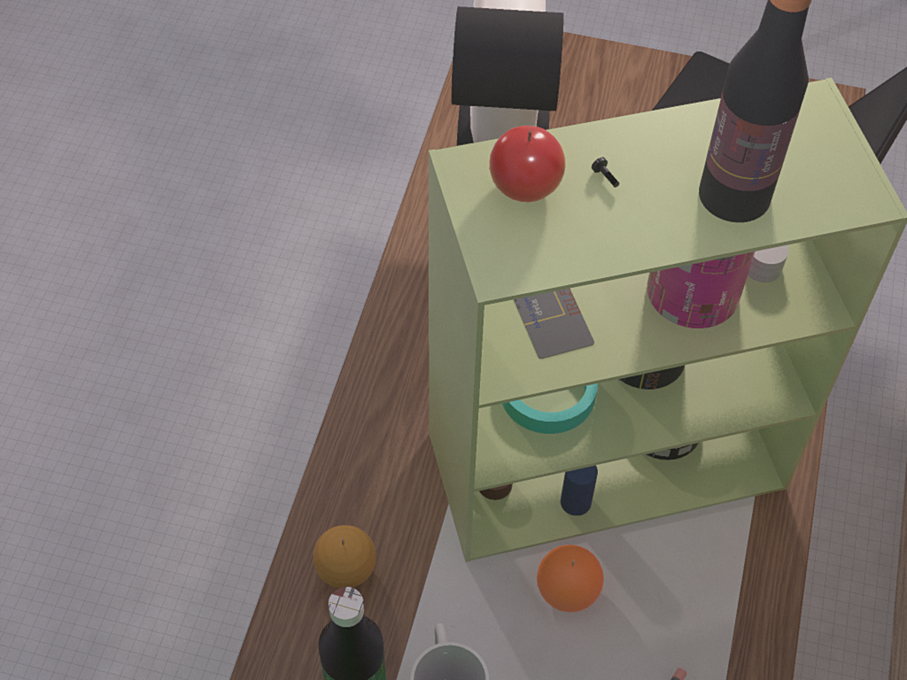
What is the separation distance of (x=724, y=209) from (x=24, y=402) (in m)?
1.545

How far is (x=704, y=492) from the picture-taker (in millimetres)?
1525

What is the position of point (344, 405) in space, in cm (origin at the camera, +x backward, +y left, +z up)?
(-158.9, 12.4, -7.5)

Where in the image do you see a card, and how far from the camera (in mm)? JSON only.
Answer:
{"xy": [554, 322], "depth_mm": 1269}

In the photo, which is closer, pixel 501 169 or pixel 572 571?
pixel 501 169

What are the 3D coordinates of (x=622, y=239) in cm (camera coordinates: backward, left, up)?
(-112.7, -13.6, 8.1)

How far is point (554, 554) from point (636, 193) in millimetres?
438

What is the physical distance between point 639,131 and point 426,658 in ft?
1.730

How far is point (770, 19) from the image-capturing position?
3.229 feet

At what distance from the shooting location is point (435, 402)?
1.461 meters

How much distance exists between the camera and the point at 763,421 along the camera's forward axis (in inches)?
54.95

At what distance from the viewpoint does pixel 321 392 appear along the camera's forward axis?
2.357 m

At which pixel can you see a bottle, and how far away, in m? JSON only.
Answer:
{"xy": [351, 640], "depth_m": 1.237}

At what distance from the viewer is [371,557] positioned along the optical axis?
1.436m

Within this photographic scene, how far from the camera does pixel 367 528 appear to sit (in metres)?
1.503

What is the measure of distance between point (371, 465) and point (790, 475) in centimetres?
45.7

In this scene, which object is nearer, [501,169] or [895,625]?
[501,169]

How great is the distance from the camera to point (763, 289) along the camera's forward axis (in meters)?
1.294

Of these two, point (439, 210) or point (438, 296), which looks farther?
point (438, 296)
